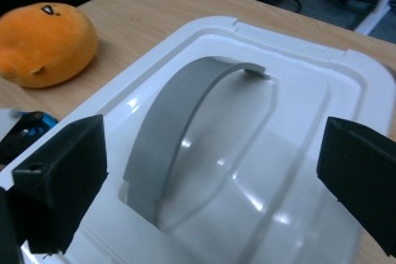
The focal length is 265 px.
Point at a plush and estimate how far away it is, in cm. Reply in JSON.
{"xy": [41, 45], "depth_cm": 34.2}
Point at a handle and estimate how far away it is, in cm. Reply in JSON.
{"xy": [165, 125], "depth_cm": 12.5}
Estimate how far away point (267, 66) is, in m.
0.199
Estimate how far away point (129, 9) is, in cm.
54.6
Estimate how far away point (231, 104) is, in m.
0.164
